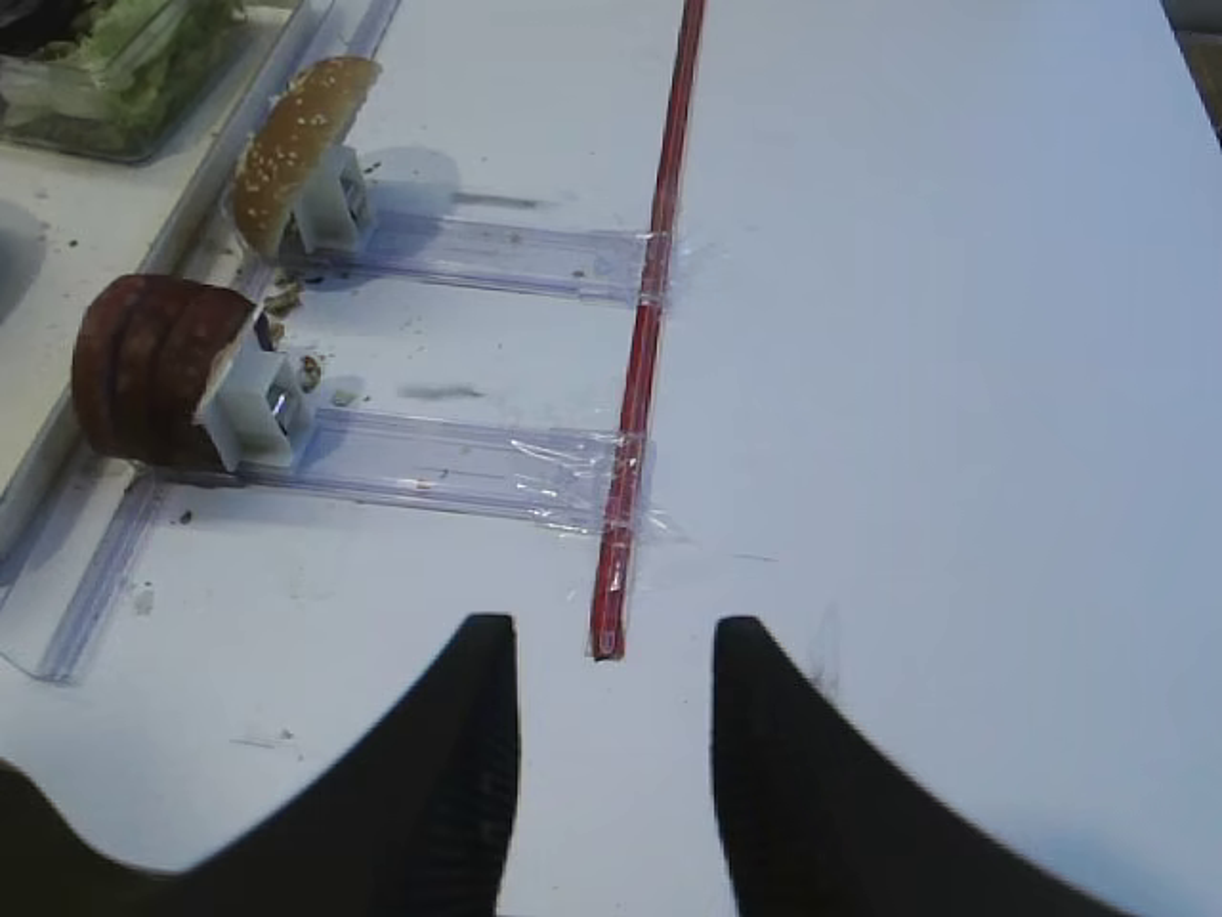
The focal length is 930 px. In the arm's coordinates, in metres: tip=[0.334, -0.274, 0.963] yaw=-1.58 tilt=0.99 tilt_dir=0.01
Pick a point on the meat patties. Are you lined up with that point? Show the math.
Meat patties: pixel (144, 363)
Where the gripper would land if lowered vertically: (621, 903)
Gap right in the picture ≈ -0.147 m
Gap up in the picture ≈ 0.142 m
Picture right, in the arm's axes = (cos(yaw), sin(yaw)) = (cos(-1.58), sin(-1.58)) = (-0.009, -1.000)
Picture up, in the arm's axes = (-sin(yaw), cos(yaw)) = (1.000, -0.009)
Move = gap right * picture right + gap up * picture up = -0.147 * (-0.009, -1.000) + 0.142 * (1.000, -0.009) = (0.143, 0.146) m
Goal = tip + move = (0.334, -0.274) + (0.143, 0.146) = (0.477, -0.128) m
Length of the move = sqrt(0.143^2 + 0.146^2) = 0.204 m
Lined up (within 0.02 m)? 0.204 >= 0.02, so no
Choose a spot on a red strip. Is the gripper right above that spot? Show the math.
Red strip: pixel (638, 363)
Where the gripper would land if lowered vertically: (621, 903)
Gap right in the picture ≈ 0.007 m
Gap up in the picture ≈ 0.191 m
Picture right, in the arm's axes = (cos(yaw), sin(yaw)) = (cos(-1.58), sin(-1.58)) = (-0.009, -1.000)
Picture up, in the arm's axes = (-sin(yaw), cos(yaw)) = (1.000, -0.009)
Move = gap right * picture right + gap up * picture up = 0.007 * (-0.009, -1.000) + 0.191 * (1.000, -0.009) = (0.191, -0.009) m
Goal = tip + move = (0.334, -0.274) + (0.191, -0.009) = (0.525, -0.283) m
Length of the move = sqrt(0.191^2 + (-0.009)^2) = 0.191 m
Lined up (within 0.02 m)? 0.191 >= 0.02, so no
